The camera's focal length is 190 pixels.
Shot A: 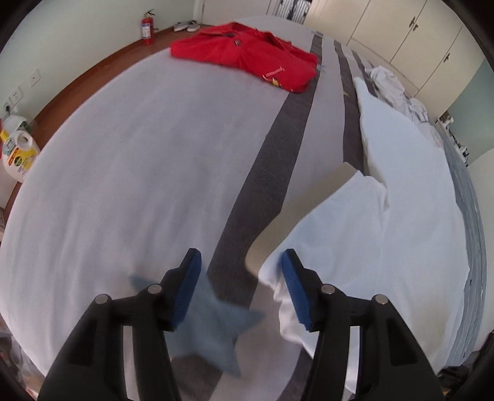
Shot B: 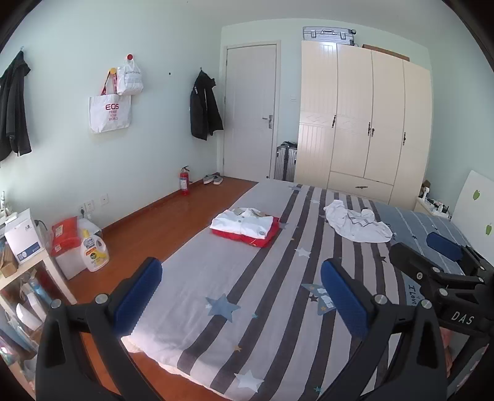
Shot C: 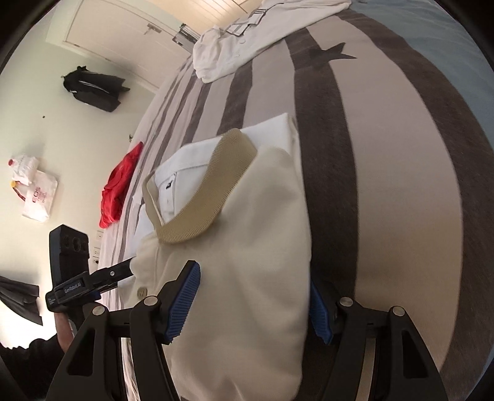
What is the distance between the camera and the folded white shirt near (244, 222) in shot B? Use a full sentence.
The estimated depth of the folded white shirt near (244, 222) in shot B from the camera is 85.3 cm.
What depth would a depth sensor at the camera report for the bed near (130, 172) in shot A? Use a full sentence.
Seen from the camera, the bed near (130, 172) in shot A lies at a depth of 15.5 cm.
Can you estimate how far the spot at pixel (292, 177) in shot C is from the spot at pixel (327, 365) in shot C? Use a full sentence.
The vector from the spot at pixel (327, 365) in shot C to the spot at pixel (292, 177) in shot C has a length of 11.1 cm.
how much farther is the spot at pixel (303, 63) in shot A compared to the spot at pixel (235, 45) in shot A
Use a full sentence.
The spot at pixel (303, 63) in shot A sits deeper in the scene than the spot at pixel (235, 45) in shot A, by 3.7 cm.
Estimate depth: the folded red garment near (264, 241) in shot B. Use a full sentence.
The camera is separated from the folded red garment near (264, 241) in shot B by 80.1 cm.
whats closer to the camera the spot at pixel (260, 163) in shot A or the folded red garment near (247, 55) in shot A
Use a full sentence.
Weighing the spot at pixel (260, 163) in shot A against the folded red garment near (247, 55) in shot A for camera distance, the nearer is the spot at pixel (260, 163) in shot A.
